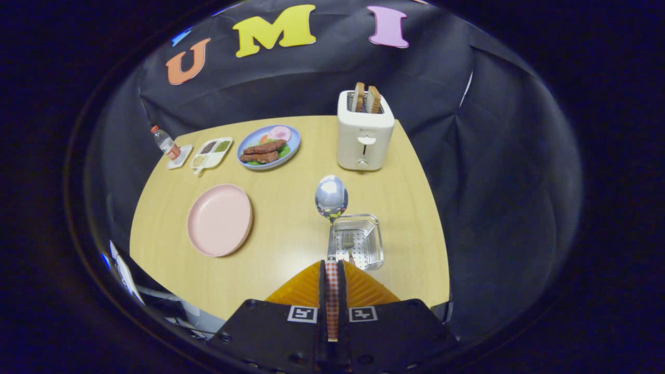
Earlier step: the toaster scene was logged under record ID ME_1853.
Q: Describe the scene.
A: A gripper reaches toward a light wooden table set with plates, food and a white appliance. Dark cloth hangs behind the table, with large colourful letters on it.
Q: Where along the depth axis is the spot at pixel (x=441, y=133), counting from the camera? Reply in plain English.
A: Roughly 751 millimetres from the viewpoint.
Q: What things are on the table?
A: Toaster with bread, pink plate, blue plate of food, divided tray, bottle, spoon, metal basket
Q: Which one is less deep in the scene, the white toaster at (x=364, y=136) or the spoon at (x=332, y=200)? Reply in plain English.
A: The closer one is the spoon.
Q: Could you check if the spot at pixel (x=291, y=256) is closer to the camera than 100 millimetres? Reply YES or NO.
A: NO
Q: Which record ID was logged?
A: ME_1853
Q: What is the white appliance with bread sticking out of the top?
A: It is a toaster.
